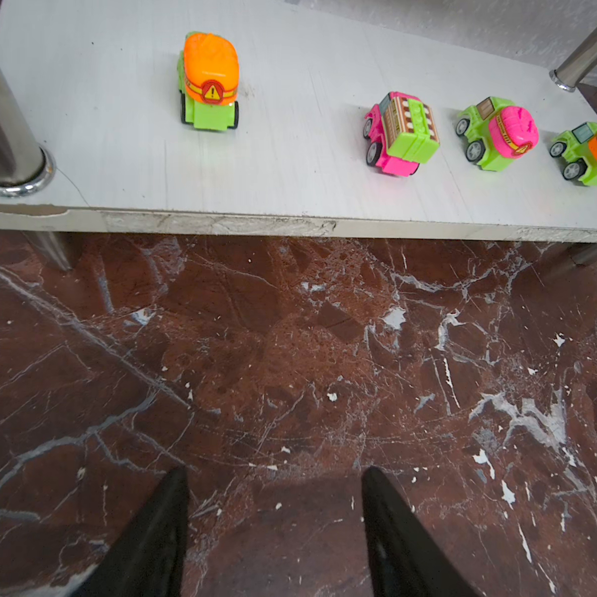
Operator: Estimate the gripper-frame move that brings the fingertips to the orange-and-green toy car @ <207, 58>. Reply in plain English.
Robot: It needs 31 millimeters left, 110 millimeters up and 123 millimeters forward.
